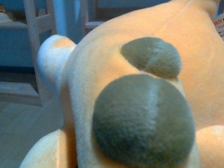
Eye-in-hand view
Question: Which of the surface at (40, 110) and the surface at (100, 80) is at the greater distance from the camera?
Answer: the surface at (40, 110)

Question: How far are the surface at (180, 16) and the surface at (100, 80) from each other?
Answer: 8.9 cm

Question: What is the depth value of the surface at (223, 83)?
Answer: 12.1 cm

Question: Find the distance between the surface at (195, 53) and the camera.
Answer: 11.7 cm

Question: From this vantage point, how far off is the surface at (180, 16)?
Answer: 13.3 cm

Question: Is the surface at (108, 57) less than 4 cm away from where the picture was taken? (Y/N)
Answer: N

